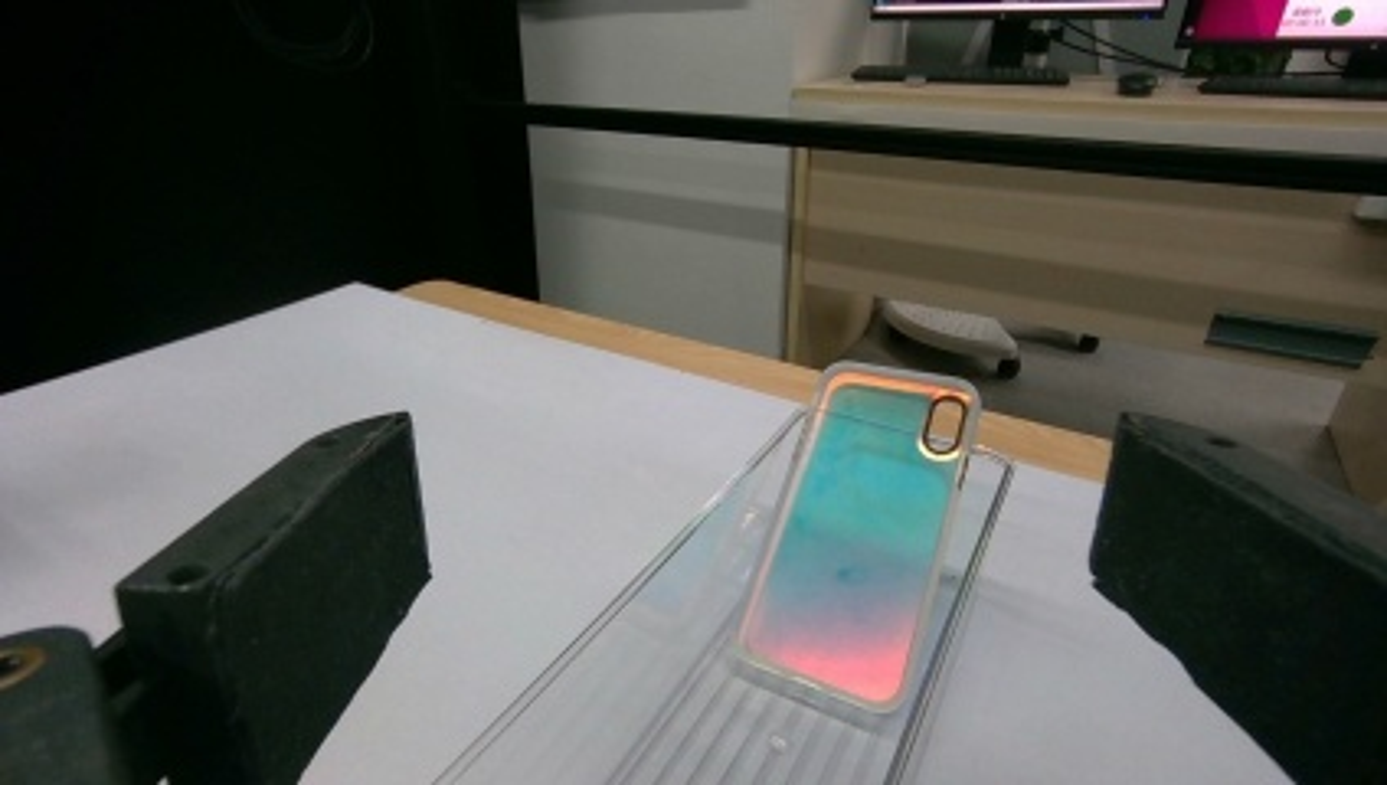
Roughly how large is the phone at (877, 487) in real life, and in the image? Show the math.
Actual span ≈ 14.5 cm
Edges: (813, 688), (915, 373)
Span in the image = √((915 - 813)² + (688 - 373)²) = 331 px
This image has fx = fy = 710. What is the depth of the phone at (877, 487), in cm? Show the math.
Depth = focal length · actual span / span in the image = 710 · 14.5 / 331 = 31.1 cm
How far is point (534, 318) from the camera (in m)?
0.706
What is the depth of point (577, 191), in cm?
181.6
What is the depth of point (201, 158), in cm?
128.3
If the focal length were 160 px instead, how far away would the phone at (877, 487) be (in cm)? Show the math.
Depth = focal length · actual span / span in the image = 160 · 14.5 / 331 = 7.0 cm
